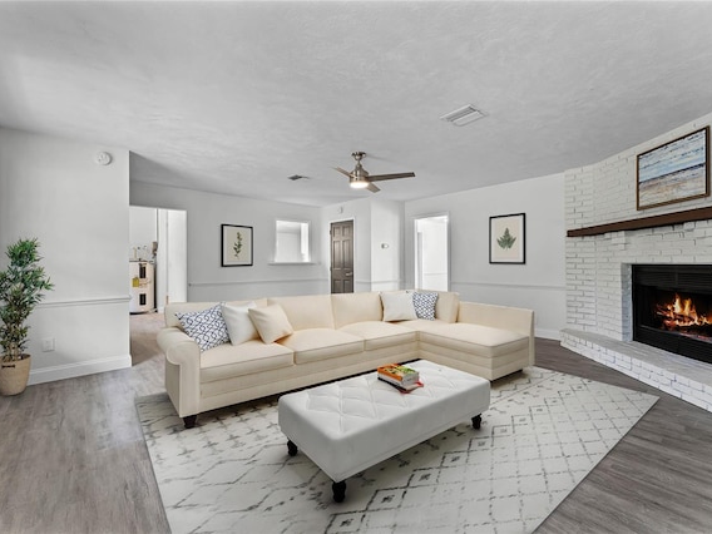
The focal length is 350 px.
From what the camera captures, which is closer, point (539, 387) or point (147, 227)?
point (539, 387)

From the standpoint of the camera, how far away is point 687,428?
2.48 meters

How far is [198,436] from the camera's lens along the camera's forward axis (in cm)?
242

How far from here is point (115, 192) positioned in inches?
153

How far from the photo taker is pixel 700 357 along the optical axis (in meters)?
3.32

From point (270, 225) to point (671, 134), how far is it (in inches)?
240

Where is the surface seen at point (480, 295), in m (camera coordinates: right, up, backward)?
(2.18, -0.49, -6.04)

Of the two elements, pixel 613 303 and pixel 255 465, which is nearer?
pixel 255 465

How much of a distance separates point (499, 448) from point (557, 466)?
12.9 inches

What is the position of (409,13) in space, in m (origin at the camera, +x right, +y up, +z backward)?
(0.28, 1.31, -1.79)

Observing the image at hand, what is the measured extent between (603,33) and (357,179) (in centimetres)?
222

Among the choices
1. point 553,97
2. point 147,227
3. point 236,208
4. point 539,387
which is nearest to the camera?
point 553,97

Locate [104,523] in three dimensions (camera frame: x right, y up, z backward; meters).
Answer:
(-1.16, -1.18, -1.61)

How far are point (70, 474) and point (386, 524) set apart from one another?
1.80 m

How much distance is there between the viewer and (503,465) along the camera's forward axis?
2071 millimetres

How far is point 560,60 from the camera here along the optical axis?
2.21m

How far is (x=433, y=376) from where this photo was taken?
2.54 metres

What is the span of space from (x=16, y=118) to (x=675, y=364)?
645cm

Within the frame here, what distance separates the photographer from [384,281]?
700 cm

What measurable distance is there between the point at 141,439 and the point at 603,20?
12.4 feet

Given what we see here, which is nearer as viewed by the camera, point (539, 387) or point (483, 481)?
point (483, 481)

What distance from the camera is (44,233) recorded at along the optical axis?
3.53 m

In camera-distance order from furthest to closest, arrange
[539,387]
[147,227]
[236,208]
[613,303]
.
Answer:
[147,227], [236,208], [613,303], [539,387]
